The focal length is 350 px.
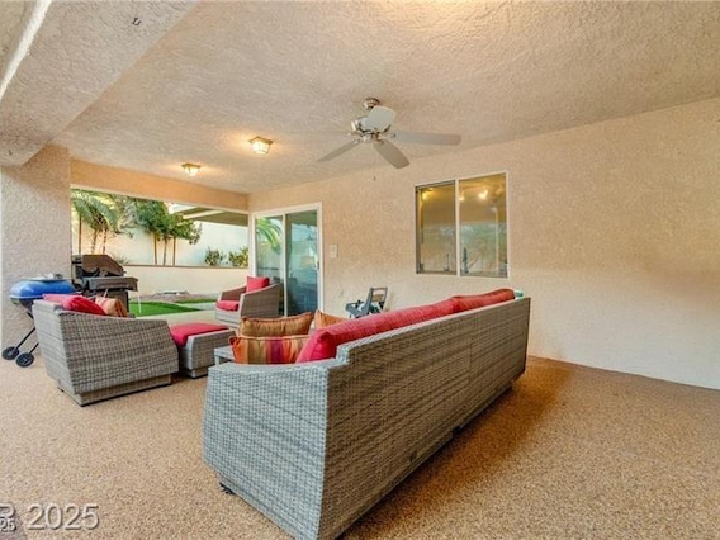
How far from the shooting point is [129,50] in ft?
6.17

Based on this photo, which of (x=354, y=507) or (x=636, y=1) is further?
(x=636, y=1)

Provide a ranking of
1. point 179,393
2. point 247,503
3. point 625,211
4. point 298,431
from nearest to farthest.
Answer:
1. point 298,431
2. point 247,503
3. point 179,393
4. point 625,211

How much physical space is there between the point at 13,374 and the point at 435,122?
193 inches

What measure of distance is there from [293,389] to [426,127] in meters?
3.27

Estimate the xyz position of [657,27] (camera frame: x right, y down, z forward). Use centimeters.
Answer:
(183, -149, 217)

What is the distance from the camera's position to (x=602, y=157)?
362 centimetres

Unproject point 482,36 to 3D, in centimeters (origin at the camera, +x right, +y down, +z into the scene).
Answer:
(78, -149, 222)

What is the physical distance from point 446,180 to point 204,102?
308 centimetres

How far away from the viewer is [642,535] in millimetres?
1441

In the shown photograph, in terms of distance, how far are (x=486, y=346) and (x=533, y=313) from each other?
6.97ft

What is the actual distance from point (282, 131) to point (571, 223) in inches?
130

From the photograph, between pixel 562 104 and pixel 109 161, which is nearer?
pixel 562 104

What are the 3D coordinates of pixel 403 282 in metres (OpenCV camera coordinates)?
(0.64, 0.18, 5.13)

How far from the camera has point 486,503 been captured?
160 cm

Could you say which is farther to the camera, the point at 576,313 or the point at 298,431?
the point at 576,313

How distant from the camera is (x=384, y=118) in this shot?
8.91ft

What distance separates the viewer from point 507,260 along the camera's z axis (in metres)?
4.27

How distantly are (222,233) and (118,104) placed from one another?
7.87m

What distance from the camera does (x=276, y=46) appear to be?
2283 mm

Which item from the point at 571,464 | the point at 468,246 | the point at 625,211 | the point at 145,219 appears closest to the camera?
the point at 571,464

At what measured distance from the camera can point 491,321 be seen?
2.38 metres

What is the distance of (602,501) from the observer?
64.6 inches
